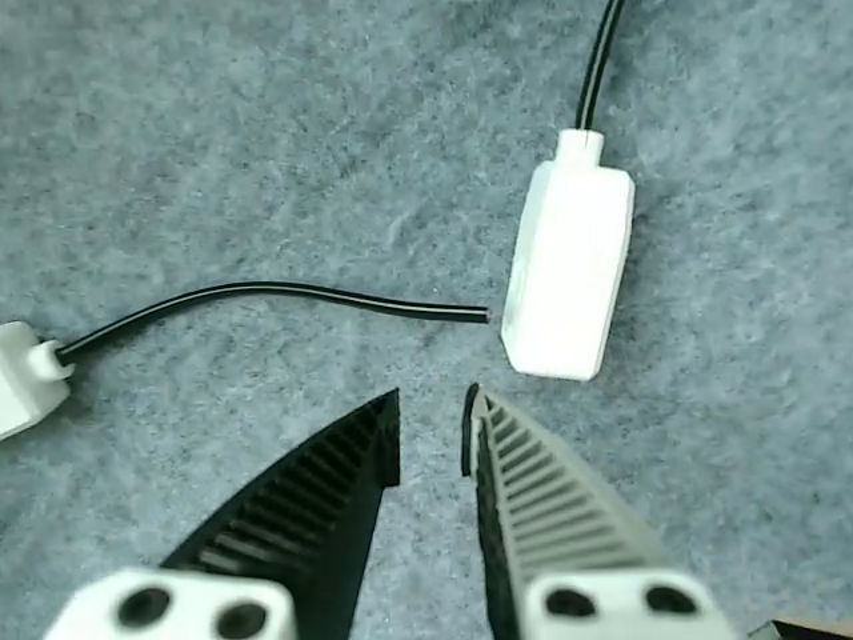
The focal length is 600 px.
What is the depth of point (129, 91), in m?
0.146
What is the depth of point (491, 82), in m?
0.138
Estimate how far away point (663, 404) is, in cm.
17.0
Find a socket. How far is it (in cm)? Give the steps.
Pixel: (567, 274)
Edges: (545, 376), (594, 132)
Size in the image = √((594 - 545)² + (376 - 132)²) = 249 px
Real size ≈ 5.5 cm
Depth = focal length · real size / size in the image = 600 · 5.5 / 249 = 13.3 cm
